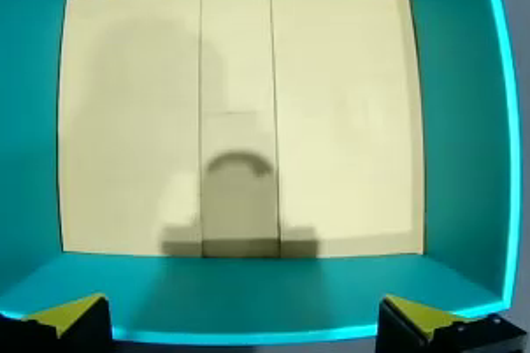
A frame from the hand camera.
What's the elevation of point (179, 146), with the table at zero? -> 0.0 centimeters
